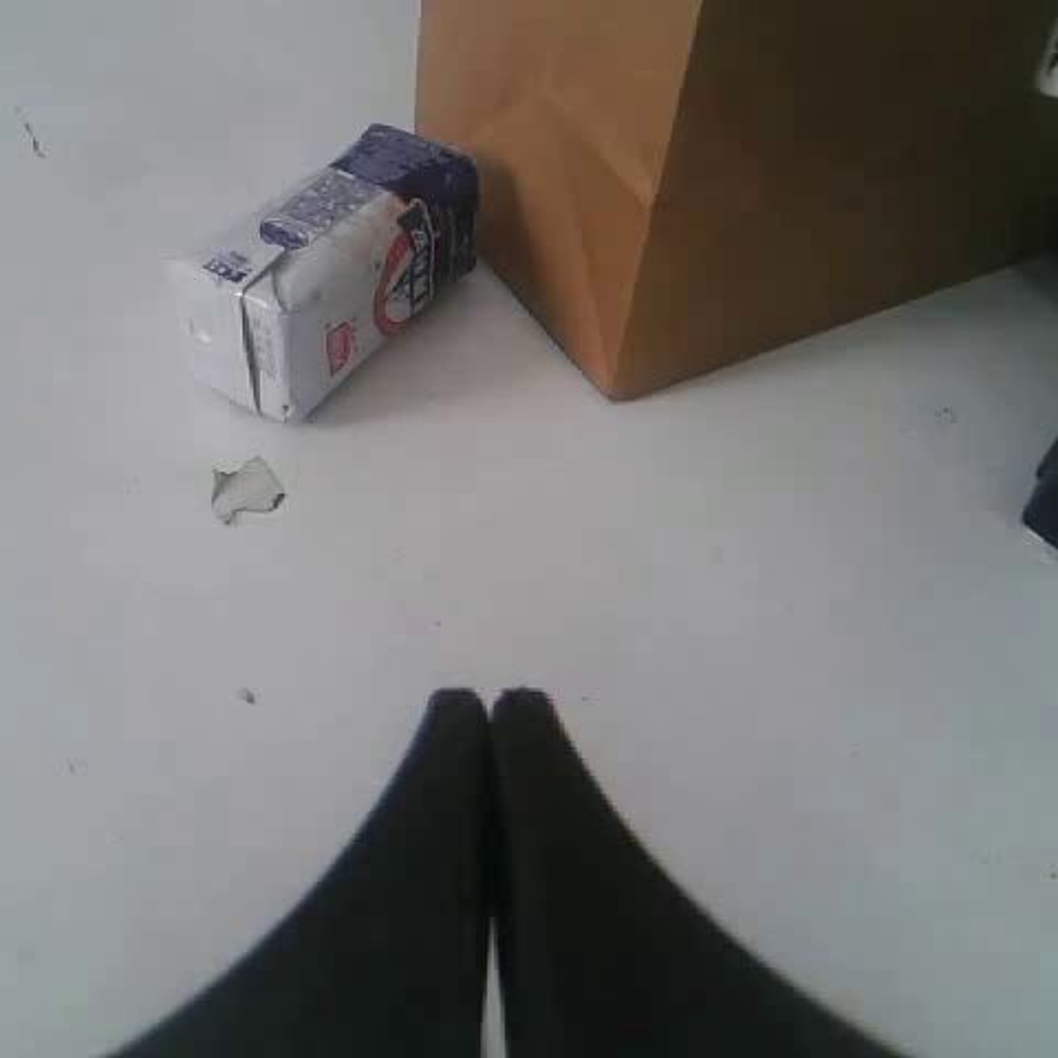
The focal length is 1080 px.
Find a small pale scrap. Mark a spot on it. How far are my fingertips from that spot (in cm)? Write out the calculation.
Where the fingertips would meet: pixel (487, 769), depth ~ 12.0 cm
Small pale scrap: pixel (245, 492), depth ~ 30.9 cm
Forward = object depth - fingertip depth = 30.9 - 12.0 = 18.9 cm
Right of the fingertips ~ -6.6 cm
Down from the fingertips ~ -2.8 cm
Total distance = sqrt(forward**2 + right**2 + down**2) = sqrt(18.9**2 + (-6.6)**2 + (-2.8)**2) = 20.2 cm
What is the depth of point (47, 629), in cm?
27.1
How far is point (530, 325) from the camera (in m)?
0.374
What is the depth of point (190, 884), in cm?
22.8
